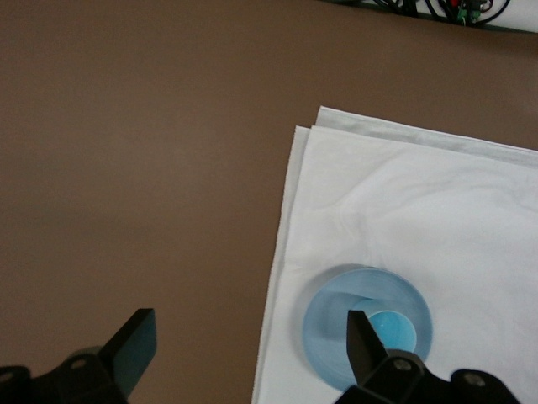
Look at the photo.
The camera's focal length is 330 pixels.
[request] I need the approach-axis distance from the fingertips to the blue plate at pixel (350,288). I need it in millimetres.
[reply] 320 millimetres
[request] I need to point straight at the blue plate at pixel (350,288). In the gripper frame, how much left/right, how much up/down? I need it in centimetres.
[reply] 12.8 centimetres right, then 9.1 centimetres down
